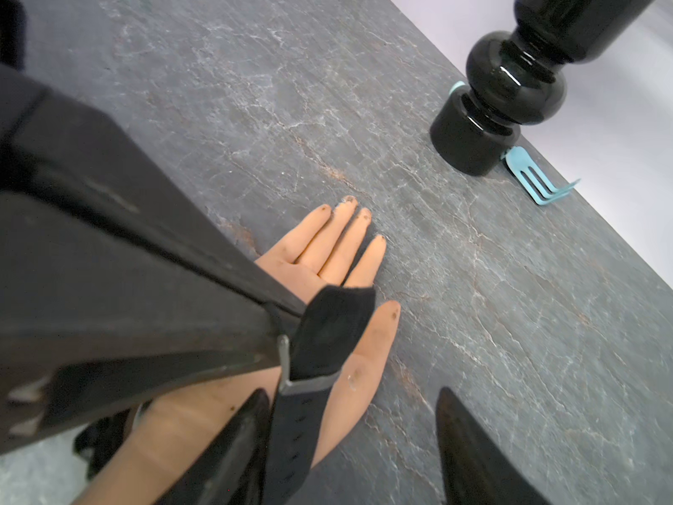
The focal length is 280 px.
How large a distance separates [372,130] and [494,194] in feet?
0.516

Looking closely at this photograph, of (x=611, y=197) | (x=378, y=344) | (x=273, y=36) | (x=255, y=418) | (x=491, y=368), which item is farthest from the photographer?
(x=611, y=197)

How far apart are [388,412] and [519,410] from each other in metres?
0.102

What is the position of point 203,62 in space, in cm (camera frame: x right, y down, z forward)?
(-12.5, -16.6, 26.9)

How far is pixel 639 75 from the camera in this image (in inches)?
12.74

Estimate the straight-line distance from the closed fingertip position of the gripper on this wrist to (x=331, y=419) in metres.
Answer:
0.042

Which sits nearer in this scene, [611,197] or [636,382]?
[636,382]

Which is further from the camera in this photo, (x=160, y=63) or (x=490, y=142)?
(x=490, y=142)

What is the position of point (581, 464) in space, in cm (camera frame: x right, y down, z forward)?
(16.8, 13.6, 18.8)

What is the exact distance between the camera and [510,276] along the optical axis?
0.258m

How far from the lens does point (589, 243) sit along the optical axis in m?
0.331

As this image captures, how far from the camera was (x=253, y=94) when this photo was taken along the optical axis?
269 mm

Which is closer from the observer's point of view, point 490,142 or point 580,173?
point 490,142

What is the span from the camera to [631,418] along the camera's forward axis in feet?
0.726

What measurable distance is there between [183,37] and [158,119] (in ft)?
0.385

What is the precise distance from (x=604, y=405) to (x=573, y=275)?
12.2cm

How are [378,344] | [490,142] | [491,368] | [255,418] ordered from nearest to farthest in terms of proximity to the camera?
[255,418] → [378,344] → [491,368] → [490,142]

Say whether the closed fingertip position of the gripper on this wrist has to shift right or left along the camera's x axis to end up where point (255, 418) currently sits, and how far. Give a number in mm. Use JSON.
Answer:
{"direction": "left", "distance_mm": 28}

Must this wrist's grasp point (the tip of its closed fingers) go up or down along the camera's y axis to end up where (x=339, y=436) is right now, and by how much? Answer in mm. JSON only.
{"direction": "down", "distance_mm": 33}

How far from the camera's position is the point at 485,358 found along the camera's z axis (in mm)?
206

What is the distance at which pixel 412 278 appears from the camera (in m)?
0.222

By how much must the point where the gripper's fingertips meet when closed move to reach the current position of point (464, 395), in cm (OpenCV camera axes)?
(8.1, 4.0, 9.1)

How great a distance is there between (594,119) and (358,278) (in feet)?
1.383

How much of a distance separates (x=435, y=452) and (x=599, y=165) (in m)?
0.432

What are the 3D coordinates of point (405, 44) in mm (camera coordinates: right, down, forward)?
(113, -315, 449)

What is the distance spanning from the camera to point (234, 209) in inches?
7.96

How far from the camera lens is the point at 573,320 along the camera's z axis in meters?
0.255
